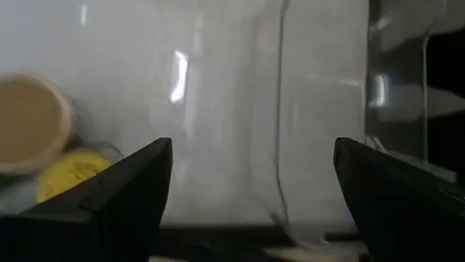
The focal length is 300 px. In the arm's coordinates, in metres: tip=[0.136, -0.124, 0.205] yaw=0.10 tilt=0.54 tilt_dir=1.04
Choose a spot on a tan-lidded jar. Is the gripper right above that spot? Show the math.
Tan-lidded jar: pixel (16, 127)
Where the gripper would land: (168, 131)
Offset right in the picture: about -0.106 m
Offset up in the picture: about 0.008 m
Picture right, in the arm's axes = (cos(yaw), sin(yaw)) = (cos(0.10), sin(0.10)) = (0.995, 0.100)
Picture up, in the arm's axes = (-sin(yaw), cos(yaw)) = (-0.100, 0.995)
Move = offset right * picture right + offset up * picture up = -0.106 * (0.995, 0.100) + 0.008 * (-0.100, 0.995) = (-0.106, -0.003) m
Target = tip + move = (0.136, -0.124) + (-0.106, -0.003) = (0.030, -0.127) m
Length of the move = sqrt((-0.106)^2 + (-0.003)^2) = 0.106 m
Lined up (within 0.02 m)? 0.106 >= 0.02, so no
